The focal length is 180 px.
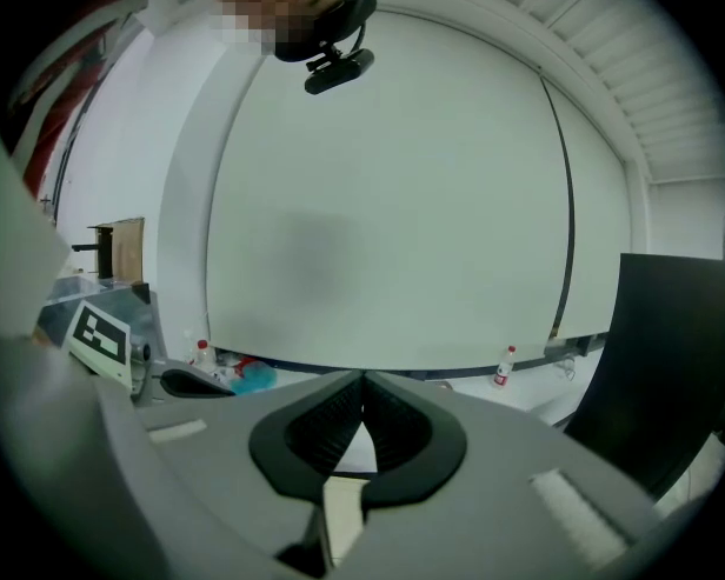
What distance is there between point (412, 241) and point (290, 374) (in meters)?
0.74

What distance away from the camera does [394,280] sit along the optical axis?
1.978 ft

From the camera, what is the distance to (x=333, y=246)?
570mm

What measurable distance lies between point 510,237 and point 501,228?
57 millimetres

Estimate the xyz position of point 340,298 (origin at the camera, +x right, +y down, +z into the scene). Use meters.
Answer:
(-0.074, 0.028, 0.604)

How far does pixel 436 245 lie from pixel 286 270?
1.720 ft

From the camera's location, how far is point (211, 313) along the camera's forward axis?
0.59 metres

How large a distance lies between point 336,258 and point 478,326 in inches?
24.89

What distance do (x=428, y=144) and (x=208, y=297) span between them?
1.02 metres

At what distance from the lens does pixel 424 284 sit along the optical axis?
0.61 metres

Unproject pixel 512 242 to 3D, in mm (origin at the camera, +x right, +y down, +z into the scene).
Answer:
(627, -195, 598)

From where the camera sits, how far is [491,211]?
0.57 m

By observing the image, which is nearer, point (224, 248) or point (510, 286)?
point (224, 248)

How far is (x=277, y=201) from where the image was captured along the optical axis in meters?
0.53

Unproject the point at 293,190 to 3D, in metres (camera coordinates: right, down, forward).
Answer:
(-0.231, -0.334, 0.526)

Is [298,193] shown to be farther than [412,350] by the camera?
No

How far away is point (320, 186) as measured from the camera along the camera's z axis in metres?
0.53

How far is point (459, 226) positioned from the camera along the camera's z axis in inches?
22.71

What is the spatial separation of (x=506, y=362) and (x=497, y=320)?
0.23m

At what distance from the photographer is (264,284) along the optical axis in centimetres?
58.0
